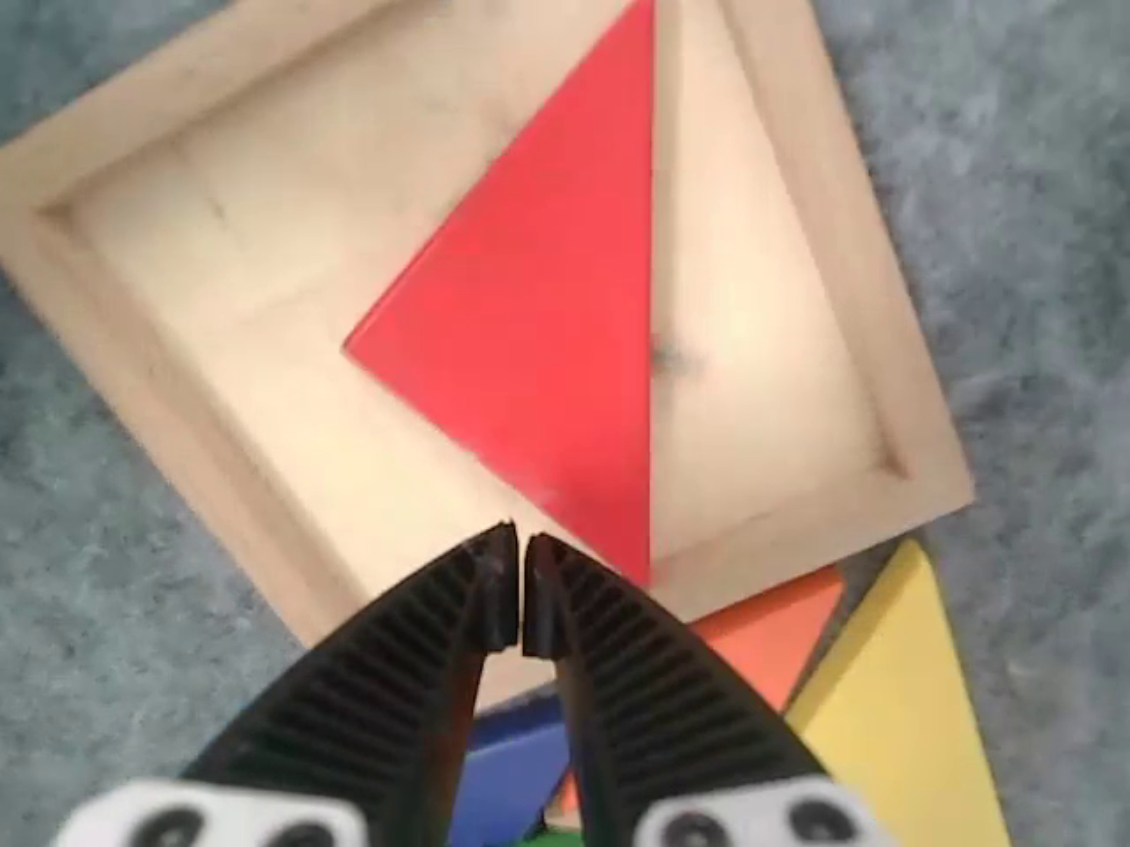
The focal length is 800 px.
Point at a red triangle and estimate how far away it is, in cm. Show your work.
Location: (546, 353)
Edges: (389, 289), (649, 292)
Apparent size = sqrt((649 - 389)^2 + (292 - 289)^2) = 260 px
Real size ≈ 4.1 cm
Depth = focal length * real size / apparent size = 800 * 4.1 / 260 = 12.6 cm
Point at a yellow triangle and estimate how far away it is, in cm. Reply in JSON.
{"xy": [903, 706], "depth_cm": 15.7}
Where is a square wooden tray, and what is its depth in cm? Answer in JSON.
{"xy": [844, 267], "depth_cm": 12.3}
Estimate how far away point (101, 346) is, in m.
0.125
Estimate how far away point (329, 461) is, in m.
0.142
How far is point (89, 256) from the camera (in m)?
0.122
